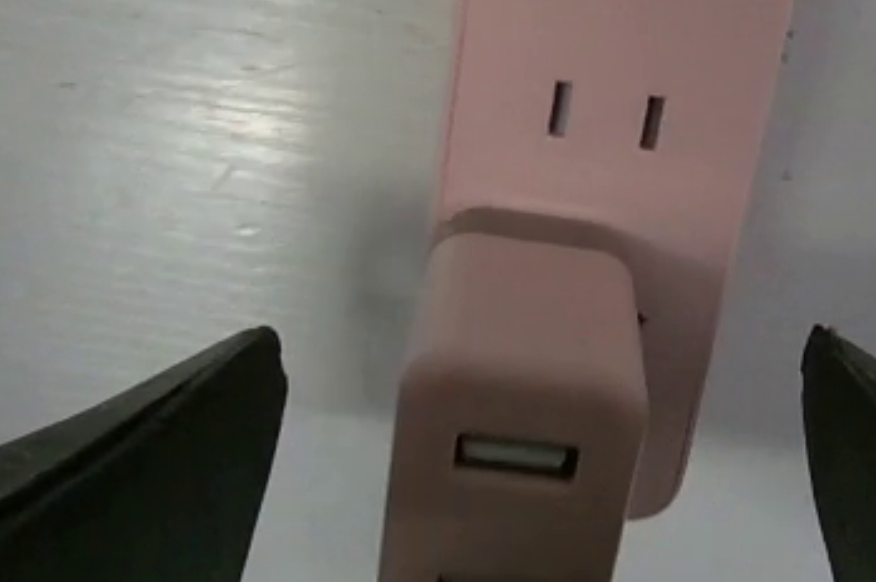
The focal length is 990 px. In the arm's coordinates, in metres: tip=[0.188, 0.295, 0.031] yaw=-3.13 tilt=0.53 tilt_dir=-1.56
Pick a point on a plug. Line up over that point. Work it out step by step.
Plug: pixel (520, 402)
Where the gripper would land: (536, 358)
Gap right in the image: about 0.000 m
Gap up in the image: about 0.019 m (as if seen from straight overhead; perspective puts the point's pixel below the landing spot)
Image right, in the arm's axes = (cos(yaw), sin(yaw)) = (cos(-3.13), sin(-3.13)) = (-1.000, -0.012)
Image up, in the arm's axes = (-sin(yaw), cos(yaw)) = (0.012, -1.000)
Move = gap right * image right + gap up * image up = 0.000 * (-1.000, -0.012) + 0.019 * (0.012, -1.000) = (0.000, -0.019) m
New position = tip + move = (0.188, 0.295) + (0.000, -0.019) = (0.188, 0.276) m
Distance to move = sqrt(0.000^2 + (-0.019)^2) = 0.019 m
Lined up to begin with (within 0.02 m)? 0.019 < 0.02, so yes
